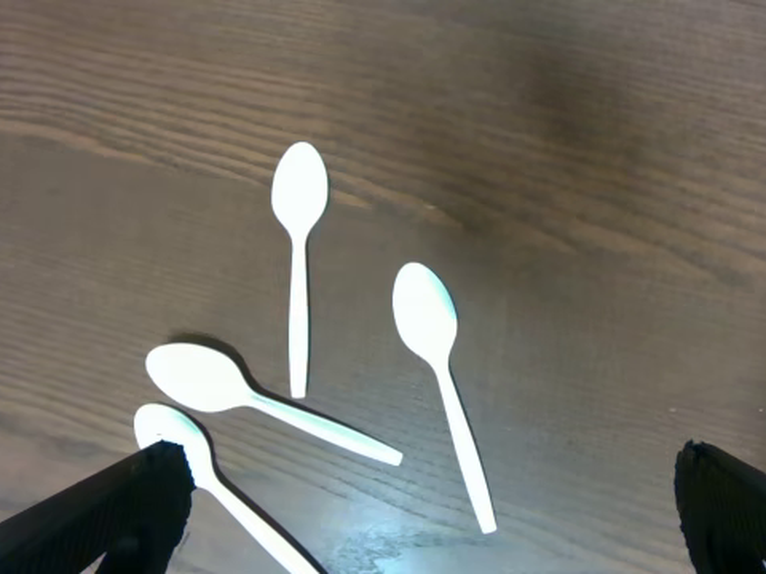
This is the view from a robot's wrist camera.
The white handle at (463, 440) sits 0.229 metres from the gripper's fingertips.
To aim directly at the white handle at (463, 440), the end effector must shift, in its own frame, down.
